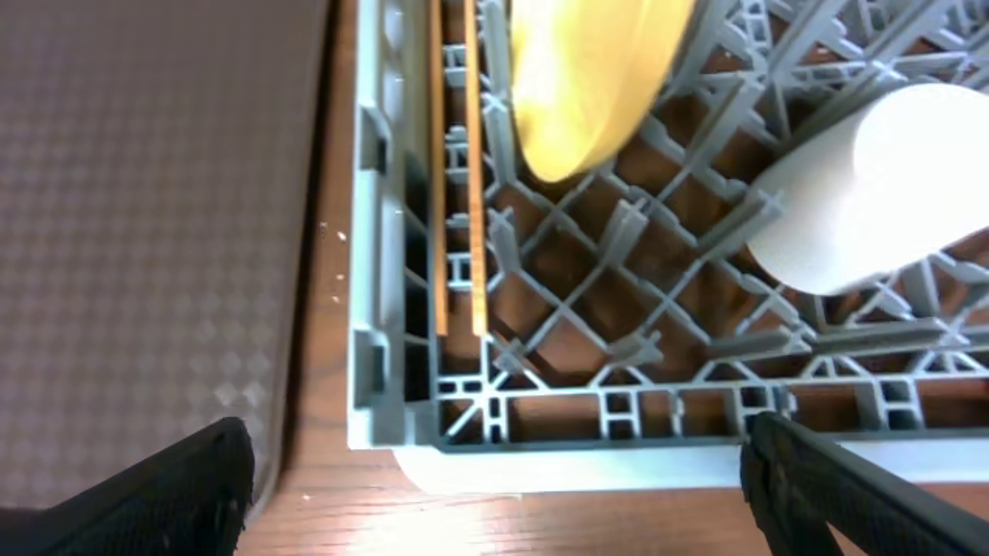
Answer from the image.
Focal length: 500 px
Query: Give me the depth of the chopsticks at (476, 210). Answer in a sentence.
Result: The depth is 280 millimetres.
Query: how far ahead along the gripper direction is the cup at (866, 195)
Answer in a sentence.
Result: It's 105 millimetres.
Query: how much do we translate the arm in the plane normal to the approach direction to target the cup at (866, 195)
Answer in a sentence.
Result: Go 136 millimetres right and 23 millimetres up.
